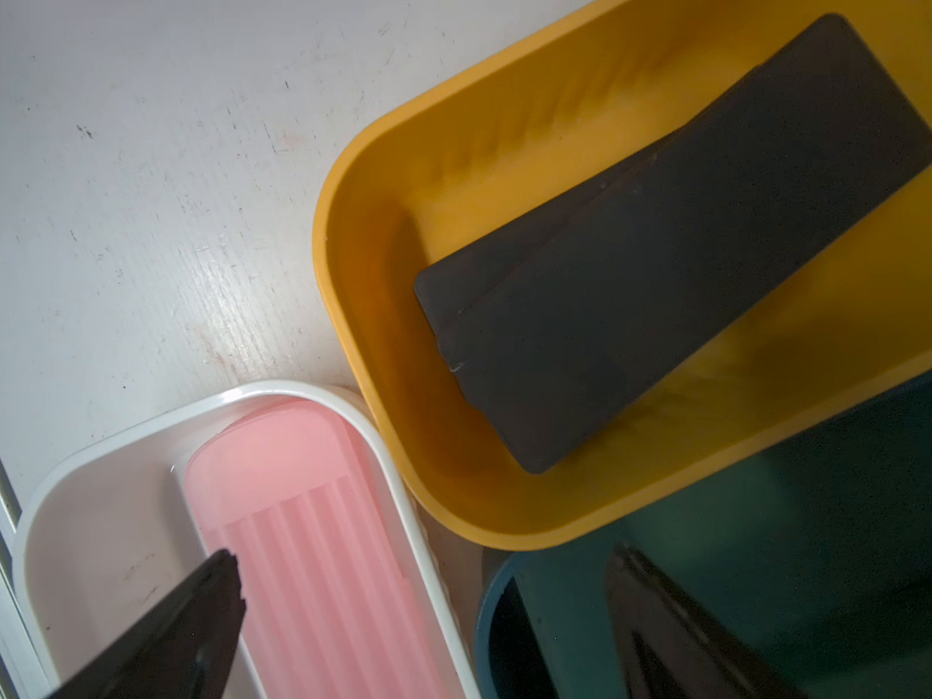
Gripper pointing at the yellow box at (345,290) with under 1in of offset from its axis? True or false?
False

